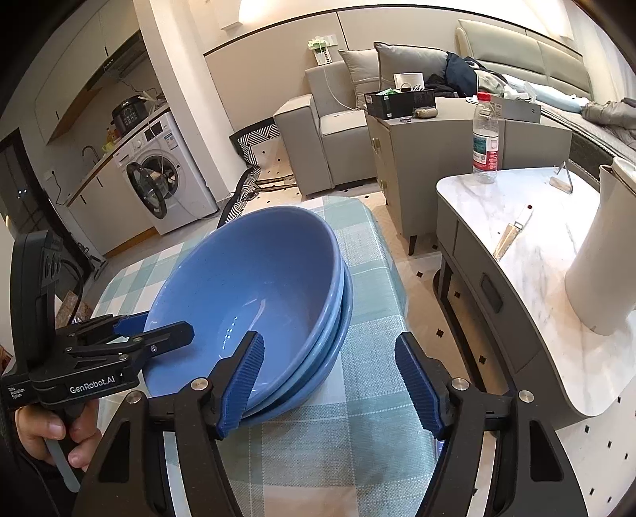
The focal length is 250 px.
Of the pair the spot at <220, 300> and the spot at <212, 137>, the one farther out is the spot at <212, 137>.
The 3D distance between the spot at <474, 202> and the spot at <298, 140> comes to 92 centimetres.
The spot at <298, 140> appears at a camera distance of 105 centimetres.
